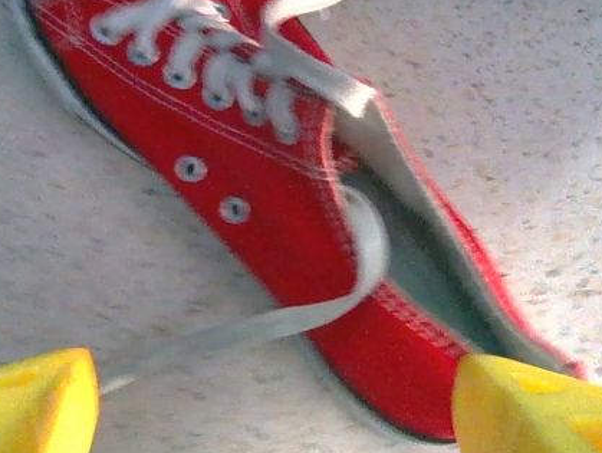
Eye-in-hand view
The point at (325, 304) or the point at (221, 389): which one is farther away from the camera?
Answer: point at (221, 389)
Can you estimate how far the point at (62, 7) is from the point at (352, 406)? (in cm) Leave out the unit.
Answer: 16.9
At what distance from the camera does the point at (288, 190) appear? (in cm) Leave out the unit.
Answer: 16.2
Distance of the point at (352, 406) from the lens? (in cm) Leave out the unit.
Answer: 20.0
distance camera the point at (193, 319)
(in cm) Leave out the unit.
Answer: 19.9
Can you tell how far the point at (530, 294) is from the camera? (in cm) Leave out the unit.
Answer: 22.5
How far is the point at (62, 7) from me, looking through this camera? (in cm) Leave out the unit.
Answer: 18.0
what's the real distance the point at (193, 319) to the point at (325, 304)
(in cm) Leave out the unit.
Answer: 6.1
